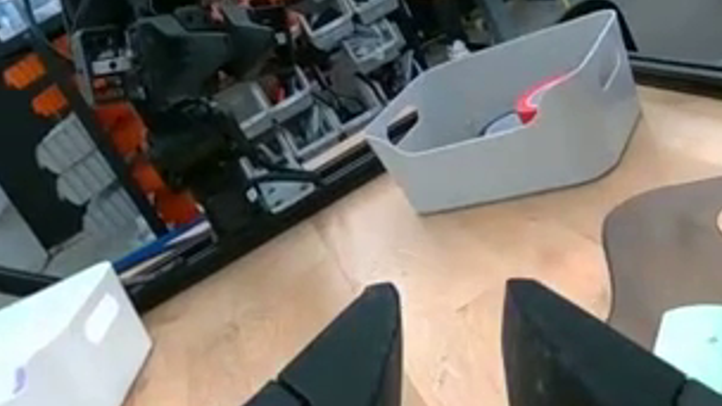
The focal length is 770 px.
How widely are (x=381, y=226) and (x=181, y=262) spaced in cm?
22.0

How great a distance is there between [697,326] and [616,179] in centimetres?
26.7

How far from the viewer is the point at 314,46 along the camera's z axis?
2.397m

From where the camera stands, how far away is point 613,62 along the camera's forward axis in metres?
0.569

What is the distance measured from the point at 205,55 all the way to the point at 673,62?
36.9cm

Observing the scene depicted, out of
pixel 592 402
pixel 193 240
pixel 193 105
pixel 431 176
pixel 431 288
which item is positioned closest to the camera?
pixel 592 402

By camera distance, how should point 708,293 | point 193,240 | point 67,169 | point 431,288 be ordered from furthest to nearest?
1. point 67,169
2. point 193,240
3. point 431,288
4. point 708,293

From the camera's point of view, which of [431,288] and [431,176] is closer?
[431,288]

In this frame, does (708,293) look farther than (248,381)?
No

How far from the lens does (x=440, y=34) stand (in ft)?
9.439

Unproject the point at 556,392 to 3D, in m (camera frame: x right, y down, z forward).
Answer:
(0.021, 0.020, 0.082)

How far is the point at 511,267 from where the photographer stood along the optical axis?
49.5 centimetres

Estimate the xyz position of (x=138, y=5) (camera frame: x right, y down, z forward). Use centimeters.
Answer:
(-17.5, -15.6, 60.5)

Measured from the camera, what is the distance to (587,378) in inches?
2.95

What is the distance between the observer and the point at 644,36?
10.947 ft

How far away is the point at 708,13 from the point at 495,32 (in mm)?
1141

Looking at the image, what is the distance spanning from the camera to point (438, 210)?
2.051 feet

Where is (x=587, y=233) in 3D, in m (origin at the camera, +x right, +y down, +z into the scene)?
(0.143, 0.019, 0.485)

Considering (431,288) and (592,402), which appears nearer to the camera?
(592,402)

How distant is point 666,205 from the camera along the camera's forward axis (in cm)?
32.2

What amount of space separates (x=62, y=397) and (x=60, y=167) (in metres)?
2.381

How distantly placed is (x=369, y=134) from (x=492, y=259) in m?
0.168

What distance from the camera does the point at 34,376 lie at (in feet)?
1.808
